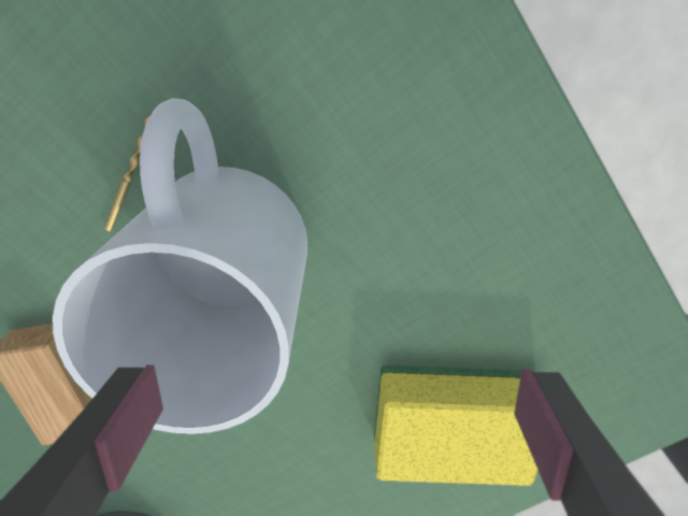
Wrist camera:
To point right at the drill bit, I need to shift 11 cm to the left and 2 cm up.
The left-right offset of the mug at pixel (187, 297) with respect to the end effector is 8 cm to the left.
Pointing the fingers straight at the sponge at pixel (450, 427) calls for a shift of 6 cm to the right and 11 cm down.
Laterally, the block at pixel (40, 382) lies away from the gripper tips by 16 cm to the left.
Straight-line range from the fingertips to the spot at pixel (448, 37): 16 cm.
